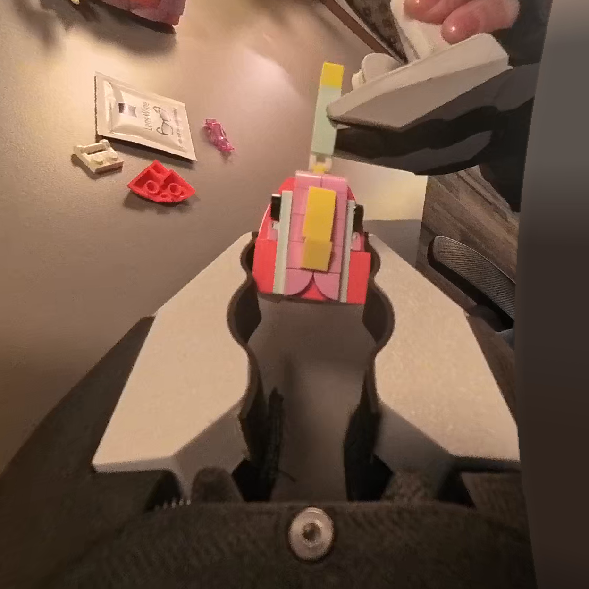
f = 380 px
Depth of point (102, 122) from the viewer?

19.6 cm

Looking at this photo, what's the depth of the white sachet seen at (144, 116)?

21.6 cm

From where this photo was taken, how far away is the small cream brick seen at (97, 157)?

18.0 cm

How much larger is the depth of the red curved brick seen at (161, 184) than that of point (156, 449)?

12.3 cm

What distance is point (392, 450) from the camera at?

7.3 cm

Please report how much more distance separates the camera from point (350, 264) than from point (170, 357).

2.9 cm

